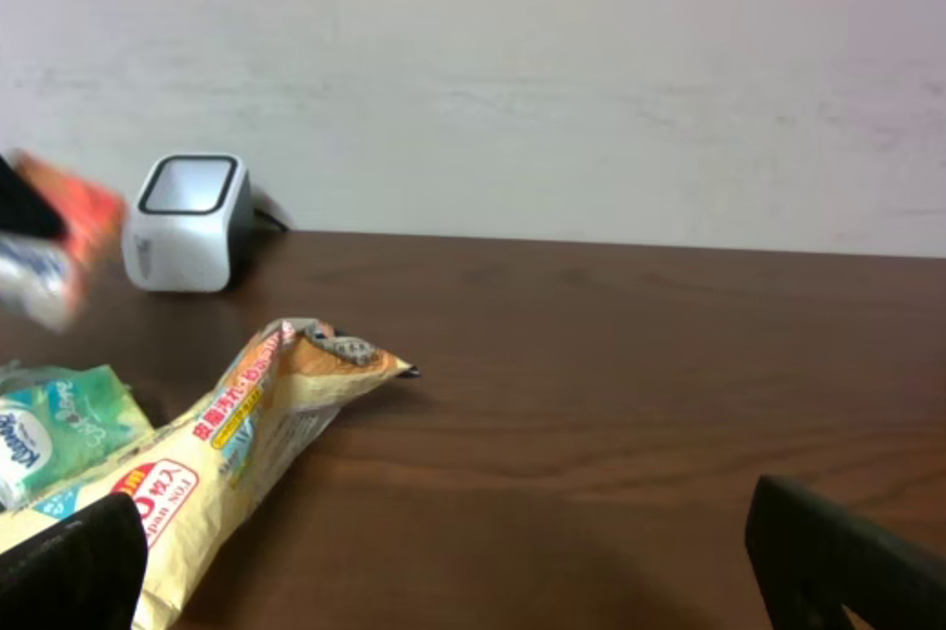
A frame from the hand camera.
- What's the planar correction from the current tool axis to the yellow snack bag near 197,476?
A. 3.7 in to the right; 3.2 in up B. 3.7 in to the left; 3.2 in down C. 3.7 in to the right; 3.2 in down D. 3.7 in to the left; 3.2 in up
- B
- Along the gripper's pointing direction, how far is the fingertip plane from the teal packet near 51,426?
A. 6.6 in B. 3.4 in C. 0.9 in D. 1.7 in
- A
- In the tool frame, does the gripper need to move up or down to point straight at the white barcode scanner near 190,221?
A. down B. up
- A
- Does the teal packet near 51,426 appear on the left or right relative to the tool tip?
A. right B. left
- B
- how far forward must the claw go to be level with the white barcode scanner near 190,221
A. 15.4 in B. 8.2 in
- A
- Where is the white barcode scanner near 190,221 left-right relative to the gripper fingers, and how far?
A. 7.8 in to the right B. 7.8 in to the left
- B
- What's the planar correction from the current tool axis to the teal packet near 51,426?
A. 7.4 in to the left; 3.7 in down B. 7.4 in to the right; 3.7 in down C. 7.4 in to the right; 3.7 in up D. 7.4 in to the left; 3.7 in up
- A
